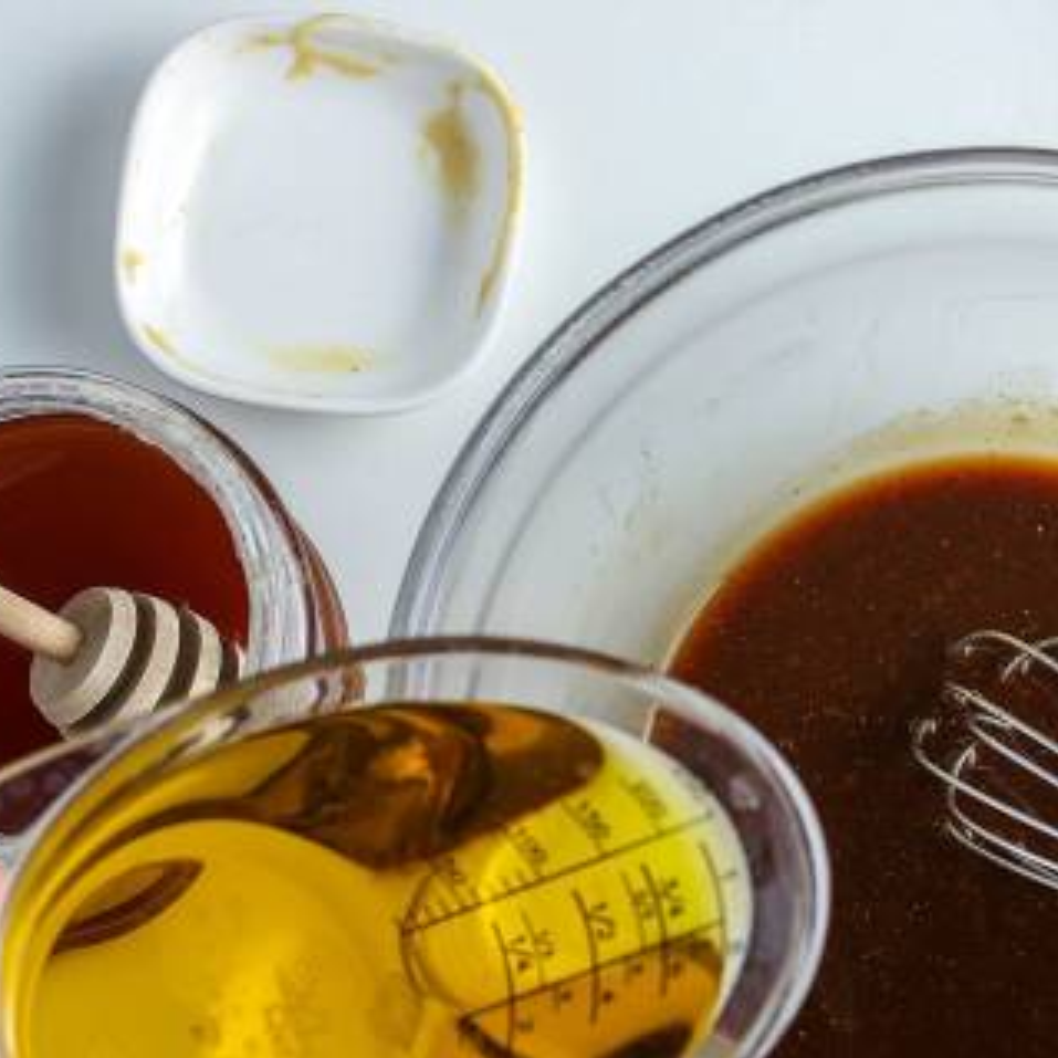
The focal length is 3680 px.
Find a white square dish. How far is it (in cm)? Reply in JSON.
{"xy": [320, 213], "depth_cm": 71.1}
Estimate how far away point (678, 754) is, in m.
0.62
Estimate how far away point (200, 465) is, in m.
0.67
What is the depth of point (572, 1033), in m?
0.62
